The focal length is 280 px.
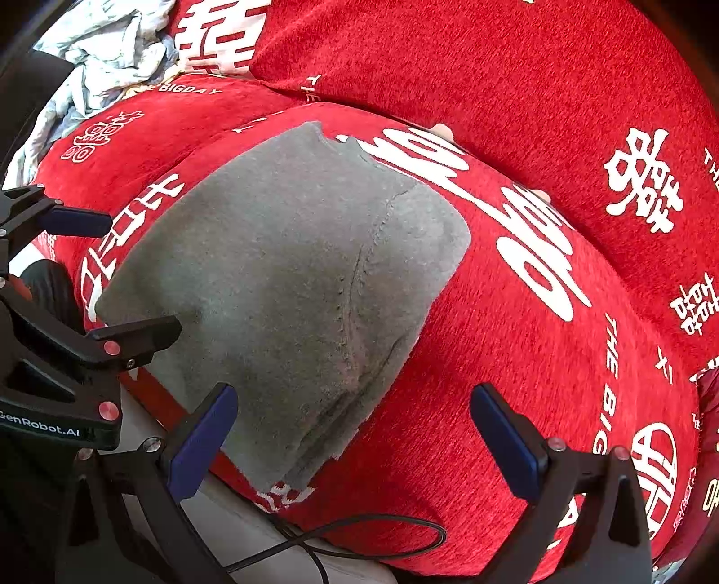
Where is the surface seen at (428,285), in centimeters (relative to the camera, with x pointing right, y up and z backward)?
(4.6, 1.2, -16.7)

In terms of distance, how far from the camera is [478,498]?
0.15 m

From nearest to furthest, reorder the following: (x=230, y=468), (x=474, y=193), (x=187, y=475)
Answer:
(x=187, y=475)
(x=230, y=468)
(x=474, y=193)

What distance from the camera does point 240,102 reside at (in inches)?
15.13

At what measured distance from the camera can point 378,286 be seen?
15.8 centimetres

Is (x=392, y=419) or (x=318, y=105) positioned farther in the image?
(x=318, y=105)

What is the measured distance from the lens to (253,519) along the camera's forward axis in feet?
0.57

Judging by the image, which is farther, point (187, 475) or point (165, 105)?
point (165, 105)

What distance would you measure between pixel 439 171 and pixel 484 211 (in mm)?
81

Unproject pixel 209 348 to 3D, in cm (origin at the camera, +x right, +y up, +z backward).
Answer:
(-8.1, -2.5, -14.0)

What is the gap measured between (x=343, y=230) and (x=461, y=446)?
0.17 m

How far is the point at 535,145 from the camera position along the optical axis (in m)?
0.29

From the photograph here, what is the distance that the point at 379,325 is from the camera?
14.8cm

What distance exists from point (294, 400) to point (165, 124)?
49.5cm

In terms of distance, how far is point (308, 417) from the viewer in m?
0.12

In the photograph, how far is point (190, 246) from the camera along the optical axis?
154 mm

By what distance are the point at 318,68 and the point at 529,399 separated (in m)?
0.57

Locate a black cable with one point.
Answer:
(359, 517)
